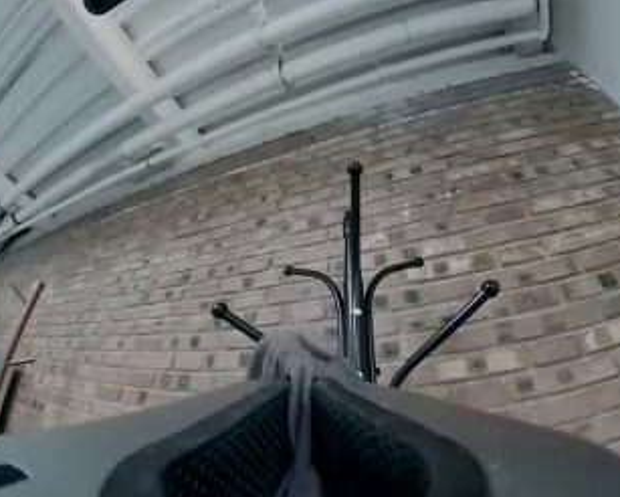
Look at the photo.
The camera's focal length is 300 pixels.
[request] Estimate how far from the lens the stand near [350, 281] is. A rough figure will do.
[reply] 18 inches
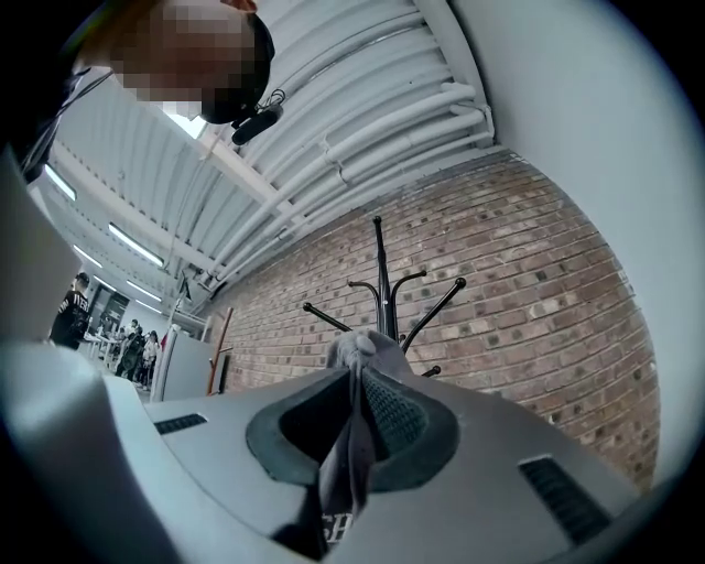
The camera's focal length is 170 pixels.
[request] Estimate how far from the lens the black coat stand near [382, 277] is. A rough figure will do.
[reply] 17 inches
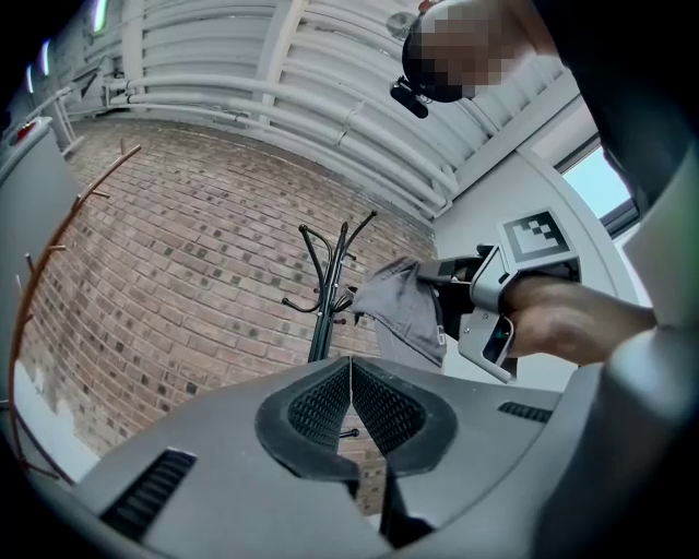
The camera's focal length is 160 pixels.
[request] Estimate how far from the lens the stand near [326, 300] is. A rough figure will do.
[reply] 18 inches
